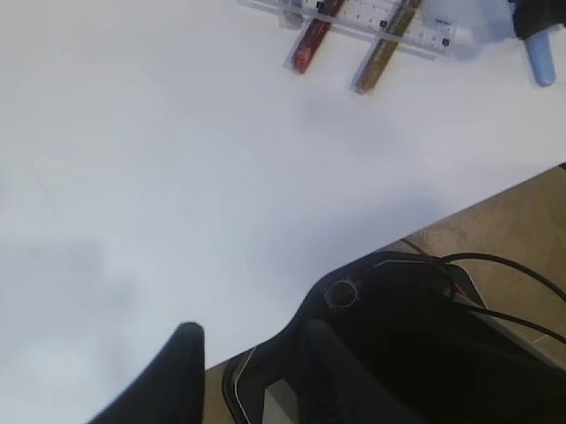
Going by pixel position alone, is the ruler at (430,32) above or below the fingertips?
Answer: above
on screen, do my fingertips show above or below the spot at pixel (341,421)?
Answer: above
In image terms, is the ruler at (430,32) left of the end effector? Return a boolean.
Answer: false
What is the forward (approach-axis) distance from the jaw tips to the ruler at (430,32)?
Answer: approx. 31.2 cm
